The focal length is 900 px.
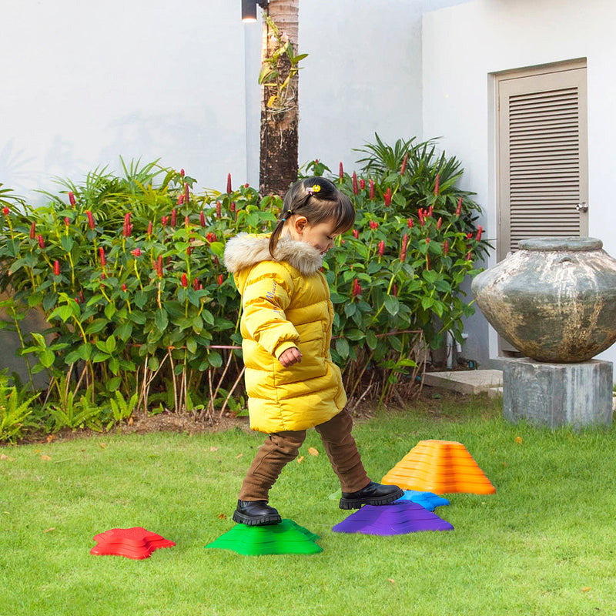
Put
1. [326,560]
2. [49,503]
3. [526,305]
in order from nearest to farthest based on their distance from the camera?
[326,560]
[49,503]
[526,305]

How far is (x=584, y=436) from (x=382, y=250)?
1752 mm

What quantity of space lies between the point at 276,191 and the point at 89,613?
4041 millimetres

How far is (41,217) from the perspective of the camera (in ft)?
20.0

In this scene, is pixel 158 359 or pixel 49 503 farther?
pixel 158 359

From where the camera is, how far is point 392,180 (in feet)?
23.6

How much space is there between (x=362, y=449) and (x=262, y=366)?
5.75ft

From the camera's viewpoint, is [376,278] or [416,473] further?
[376,278]

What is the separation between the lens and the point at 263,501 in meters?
3.61

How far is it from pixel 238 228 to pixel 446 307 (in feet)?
5.05

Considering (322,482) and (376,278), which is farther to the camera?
(376,278)

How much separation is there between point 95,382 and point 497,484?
2.88 meters

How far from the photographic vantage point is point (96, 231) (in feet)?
19.8

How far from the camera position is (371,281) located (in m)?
5.84

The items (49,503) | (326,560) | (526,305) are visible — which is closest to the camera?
(326,560)

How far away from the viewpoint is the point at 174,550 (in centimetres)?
353

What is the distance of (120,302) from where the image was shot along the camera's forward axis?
583 cm

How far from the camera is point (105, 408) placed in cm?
582

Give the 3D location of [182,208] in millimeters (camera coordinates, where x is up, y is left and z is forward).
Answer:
(697, 880, 6254)

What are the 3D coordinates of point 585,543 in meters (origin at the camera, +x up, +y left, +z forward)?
(-0.93, -1.09, 3.52)

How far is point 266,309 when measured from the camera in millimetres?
3406

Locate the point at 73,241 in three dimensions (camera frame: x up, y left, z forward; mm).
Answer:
(438, 1541, 5883)

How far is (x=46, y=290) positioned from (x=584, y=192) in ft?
14.5
